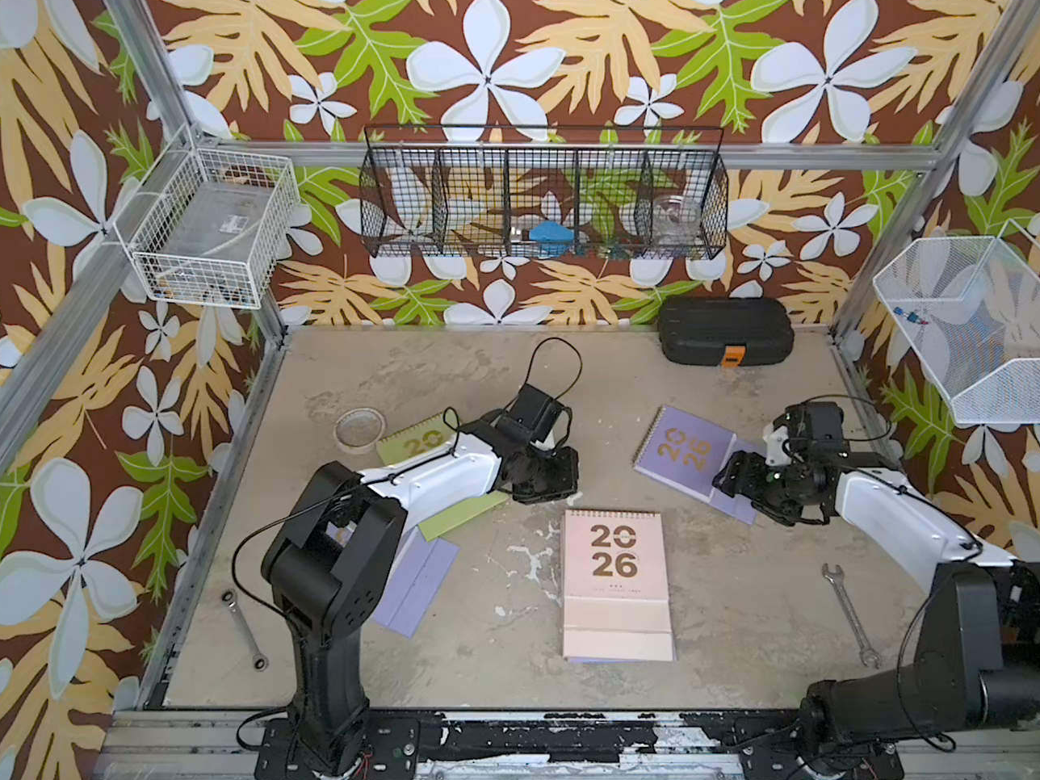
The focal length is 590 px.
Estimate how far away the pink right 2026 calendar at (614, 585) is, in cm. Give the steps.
Physical span ≈ 22.1 cm
Edge pixels: (608, 507), (619, 663)
Apparent span = √((619 - 608)² + (663 - 507)²) = 156 px
Distance = focal length × physical span / apparent span = 590 × 22.1 / 156 = 83.6 cm
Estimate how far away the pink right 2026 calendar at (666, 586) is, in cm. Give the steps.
Physical span ≈ 21.2 cm
Edge pixels: (660, 512), (673, 661)
Apparent span = √((673 - 660)² + (661 - 512)²) = 150 px
Distance = focal length × physical span / apparent span = 590 × 21.2 / 150 = 83.4 cm
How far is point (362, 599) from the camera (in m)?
0.508
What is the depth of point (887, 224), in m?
1.071
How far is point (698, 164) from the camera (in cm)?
94.2
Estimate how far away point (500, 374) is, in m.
1.165
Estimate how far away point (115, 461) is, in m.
0.793
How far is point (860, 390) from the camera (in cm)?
119.4
